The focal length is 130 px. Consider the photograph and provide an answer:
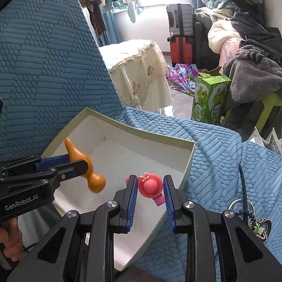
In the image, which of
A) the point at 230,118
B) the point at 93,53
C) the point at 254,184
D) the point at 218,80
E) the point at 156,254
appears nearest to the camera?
the point at 156,254

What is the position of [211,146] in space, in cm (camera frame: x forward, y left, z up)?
(26.7, -15.7, -1.3)

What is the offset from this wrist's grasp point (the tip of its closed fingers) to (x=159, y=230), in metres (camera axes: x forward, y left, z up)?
(0.063, -0.022, -0.114)

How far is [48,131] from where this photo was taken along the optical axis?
0.229 meters

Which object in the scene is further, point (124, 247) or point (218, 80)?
point (218, 80)

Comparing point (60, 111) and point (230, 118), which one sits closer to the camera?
point (60, 111)

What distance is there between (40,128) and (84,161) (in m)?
0.154

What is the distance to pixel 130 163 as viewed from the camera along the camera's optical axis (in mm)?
286

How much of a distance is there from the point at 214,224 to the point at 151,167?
0.211m

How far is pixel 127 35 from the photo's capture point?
172.3 centimetres

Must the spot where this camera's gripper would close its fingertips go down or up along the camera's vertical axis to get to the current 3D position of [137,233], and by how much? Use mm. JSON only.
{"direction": "down", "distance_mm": 122}

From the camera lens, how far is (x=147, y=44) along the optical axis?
519 millimetres

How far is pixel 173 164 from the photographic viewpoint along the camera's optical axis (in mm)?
232

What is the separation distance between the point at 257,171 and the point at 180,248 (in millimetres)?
227

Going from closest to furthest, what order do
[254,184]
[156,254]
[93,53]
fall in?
[156,254] → [254,184] → [93,53]

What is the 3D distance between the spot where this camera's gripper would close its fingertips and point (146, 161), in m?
0.152

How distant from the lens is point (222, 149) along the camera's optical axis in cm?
25.8

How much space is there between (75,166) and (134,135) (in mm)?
109

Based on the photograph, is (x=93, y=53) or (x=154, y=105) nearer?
(x=93, y=53)

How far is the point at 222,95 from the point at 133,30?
1937 mm

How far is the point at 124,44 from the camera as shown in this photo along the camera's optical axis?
49.8 cm

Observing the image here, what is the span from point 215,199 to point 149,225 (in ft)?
0.417

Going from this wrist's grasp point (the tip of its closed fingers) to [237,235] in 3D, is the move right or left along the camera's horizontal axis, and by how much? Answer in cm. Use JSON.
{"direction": "right", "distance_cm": 4.4}

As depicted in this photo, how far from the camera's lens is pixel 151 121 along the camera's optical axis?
0.355m

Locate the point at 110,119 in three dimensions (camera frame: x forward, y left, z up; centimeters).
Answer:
(22.8, 5.4, 3.8)

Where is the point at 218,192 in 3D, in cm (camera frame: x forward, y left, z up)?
(20.3, -14.2, -9.4)

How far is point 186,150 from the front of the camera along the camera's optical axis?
173 mm
